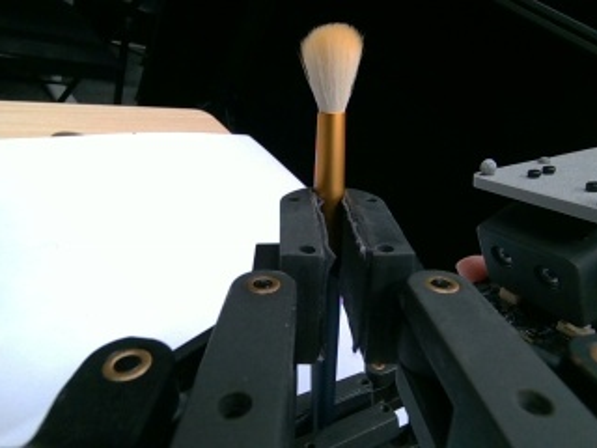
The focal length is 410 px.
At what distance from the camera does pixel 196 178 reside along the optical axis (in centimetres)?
46.2

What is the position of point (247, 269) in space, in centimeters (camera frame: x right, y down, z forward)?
(-4.9, 4.4, 38.8)

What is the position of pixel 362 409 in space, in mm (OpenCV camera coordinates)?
(21, 60, 130)

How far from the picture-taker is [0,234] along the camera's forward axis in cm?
29.2

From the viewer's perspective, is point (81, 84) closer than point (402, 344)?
No

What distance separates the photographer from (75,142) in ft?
1.33

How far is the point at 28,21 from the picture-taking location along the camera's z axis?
1.03 metres

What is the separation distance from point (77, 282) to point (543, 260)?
11.47 inches

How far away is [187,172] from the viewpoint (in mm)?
462

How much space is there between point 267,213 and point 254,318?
41.3cm

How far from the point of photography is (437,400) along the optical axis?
0.07 metres

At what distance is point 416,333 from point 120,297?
0.28 metres

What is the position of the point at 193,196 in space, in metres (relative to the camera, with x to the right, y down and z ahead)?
(-0.113, -0.029, 0.434)

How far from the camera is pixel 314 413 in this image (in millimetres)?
123

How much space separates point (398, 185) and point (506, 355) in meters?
1.10

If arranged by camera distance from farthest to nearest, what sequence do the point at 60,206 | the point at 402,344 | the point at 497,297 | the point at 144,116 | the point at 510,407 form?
the point at 144,116, the point at 60,206, the point at 497,297, the point at 402,344, the point at 510,407

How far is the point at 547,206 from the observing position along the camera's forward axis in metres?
0.12

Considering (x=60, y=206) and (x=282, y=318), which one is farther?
(x=60, y=206)

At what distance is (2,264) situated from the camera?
0.28m

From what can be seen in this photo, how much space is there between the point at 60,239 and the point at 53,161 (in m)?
0.10

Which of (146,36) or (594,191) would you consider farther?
(146,36)

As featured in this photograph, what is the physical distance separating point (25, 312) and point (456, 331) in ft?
0.93

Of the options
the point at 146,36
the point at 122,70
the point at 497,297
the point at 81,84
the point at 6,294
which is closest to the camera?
the point at 497,297
